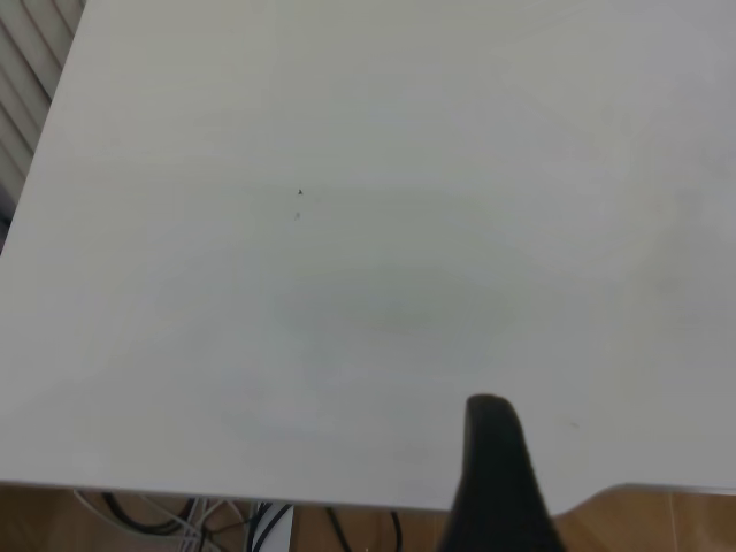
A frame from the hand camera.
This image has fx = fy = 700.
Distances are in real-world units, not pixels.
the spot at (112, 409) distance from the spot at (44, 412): 46 mm
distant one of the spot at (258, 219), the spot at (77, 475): the spot at (258, 219)
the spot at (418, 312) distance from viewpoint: 517 mm
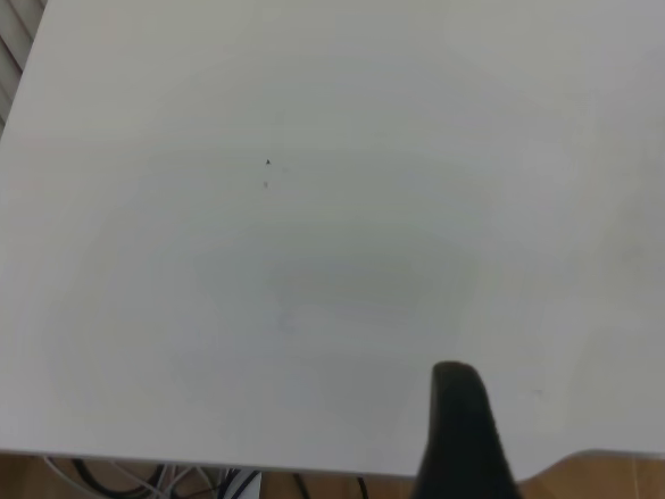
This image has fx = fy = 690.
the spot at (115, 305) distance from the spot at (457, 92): 326 mm
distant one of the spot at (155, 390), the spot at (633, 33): the spot at (633, 33)
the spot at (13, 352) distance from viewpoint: 500 mm
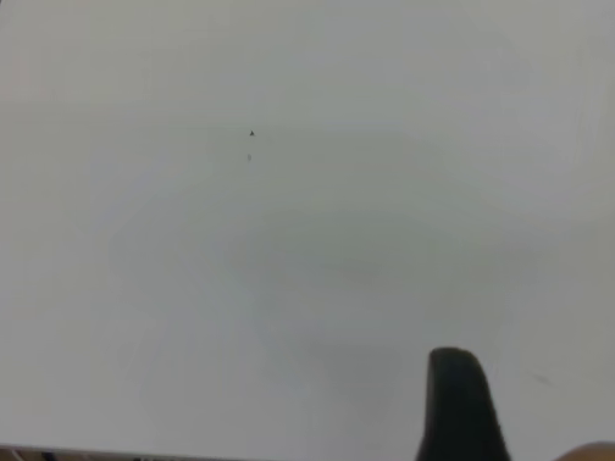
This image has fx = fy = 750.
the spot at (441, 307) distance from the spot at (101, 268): 234 mm
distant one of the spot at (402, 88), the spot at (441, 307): the spot at (402, 88)
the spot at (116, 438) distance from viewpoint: 471 mm
